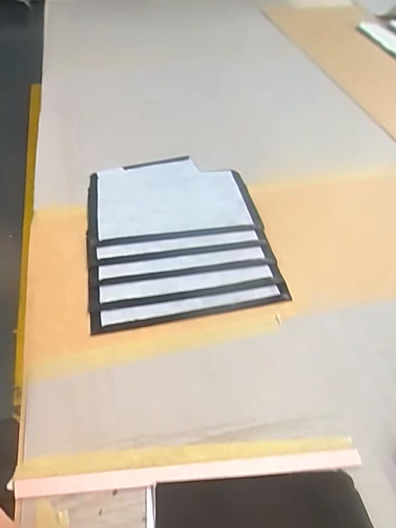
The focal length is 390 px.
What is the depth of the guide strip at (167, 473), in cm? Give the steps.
Opposite edges: (15, 489), (359, 458)
Real size ≈ 21.8 cm
Apparent size = √((359 − 15)² + (489 − 458)²) = 345 px
Distance from the camera = focal length × real size / apparent size = 390 × 21.8 / 345 = 24.6 cm
